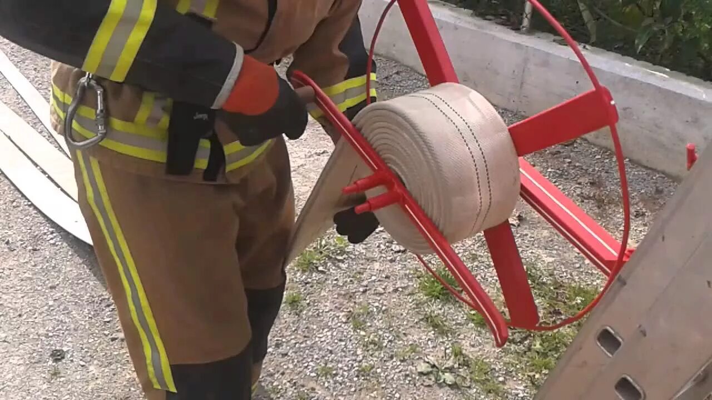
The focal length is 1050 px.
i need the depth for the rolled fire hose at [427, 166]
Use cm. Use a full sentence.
Judging by eye, the rolled fire hose at [427, 166] is 157cm from the camera.
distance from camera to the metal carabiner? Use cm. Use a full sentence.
The range from the camera to the metal carabiner is 164cm.
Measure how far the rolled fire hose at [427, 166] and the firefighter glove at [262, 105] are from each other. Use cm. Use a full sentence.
From the rolled fire hose at [427, 166] to the firefighter glove at [262, 105] it is 27cm.
